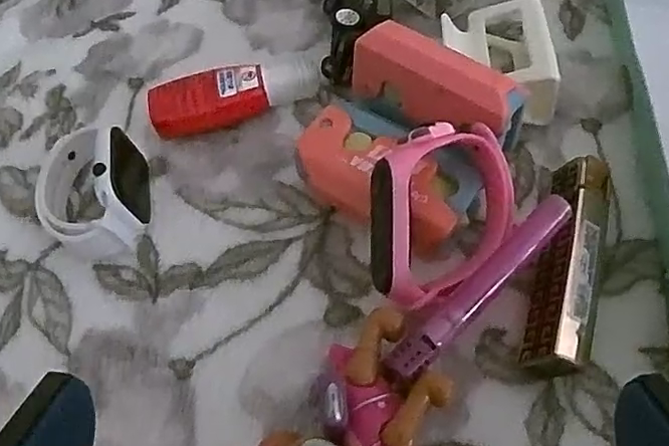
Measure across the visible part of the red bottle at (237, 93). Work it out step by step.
Physical size ≈ 7.6 cm
Opposite edges: (149, 115), (320, 73)
Apparent size = √((320 − 149)² + (115 − 73)²) = 176 px
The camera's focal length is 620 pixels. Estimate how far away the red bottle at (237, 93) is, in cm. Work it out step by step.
Depth = focal length × physical size / apparent size = 620 × 7.6 / 176 = 26.8 cm
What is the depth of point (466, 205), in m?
0.21
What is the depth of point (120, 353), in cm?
21.4
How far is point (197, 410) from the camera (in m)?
0.20
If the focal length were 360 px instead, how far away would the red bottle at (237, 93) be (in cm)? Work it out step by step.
Depth = focal length × physical size / apparent size = 360 × 7.6 / 176 = 15.5 cm
